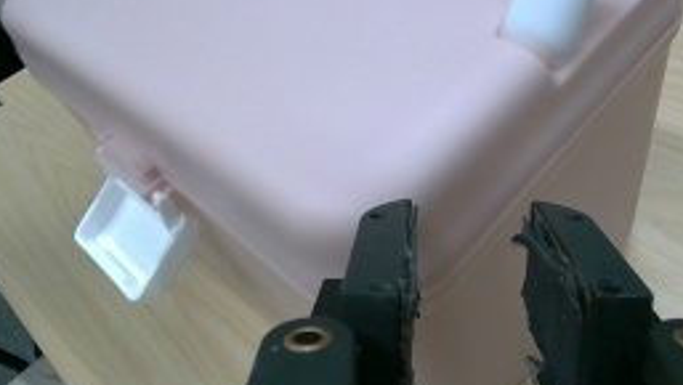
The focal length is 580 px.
From the camera, how far is pixel (673, 261)? No need to be exact. Answer in a sentence.
The camera sees pixel (673, 261) at a depth of 25 cm.
what is distance of pixel (208, 136) to the camera
No need to be exact. Answer in a sentence.
From the viewpoint of this photo, pixel (208, 136) is 15 cm away.
How distant is pixel (128, 91) from pixel (150, 381)? No need to be exact. Answer in a sentence.
The distance separating pixel (150, 381) and pixel (128, 91) is roughly 17 cm.
